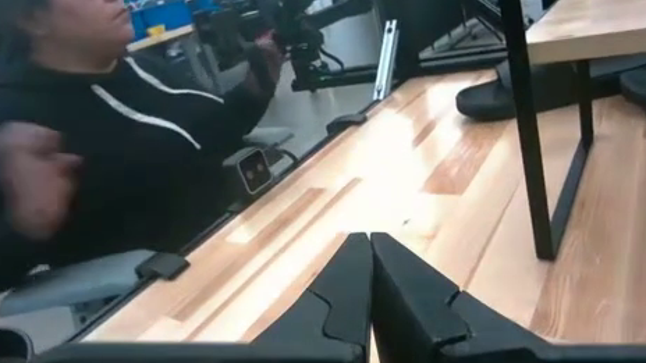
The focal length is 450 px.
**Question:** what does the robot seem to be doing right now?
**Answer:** it's not clear, since the gripper is just closed over the table and isn't visibly holding anything.

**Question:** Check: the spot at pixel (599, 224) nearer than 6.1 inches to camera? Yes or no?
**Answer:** no

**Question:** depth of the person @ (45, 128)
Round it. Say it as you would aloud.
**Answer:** twenty inches

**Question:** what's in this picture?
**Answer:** a closed black gripper points out over a wooden tabletop, with someone in a black hoodie sitting on the left and a black sandal near a small stand on the right.

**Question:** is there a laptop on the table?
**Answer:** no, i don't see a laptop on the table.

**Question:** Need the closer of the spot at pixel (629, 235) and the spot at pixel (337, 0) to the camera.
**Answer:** the spot at pixel (629, 235)

